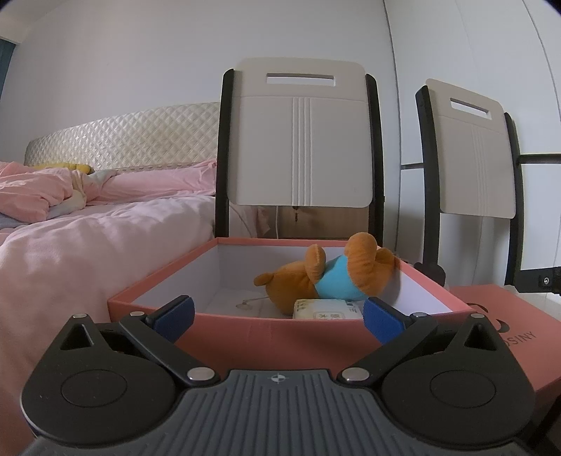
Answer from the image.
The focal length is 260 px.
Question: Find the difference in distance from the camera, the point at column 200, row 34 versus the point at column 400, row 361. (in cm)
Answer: 113.6

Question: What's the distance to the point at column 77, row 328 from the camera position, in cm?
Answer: 7.2

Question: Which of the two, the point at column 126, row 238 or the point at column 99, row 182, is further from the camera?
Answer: point at column 99, row 182

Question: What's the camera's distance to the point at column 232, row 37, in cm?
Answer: 120.8

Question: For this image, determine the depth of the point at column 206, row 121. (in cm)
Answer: 119.3

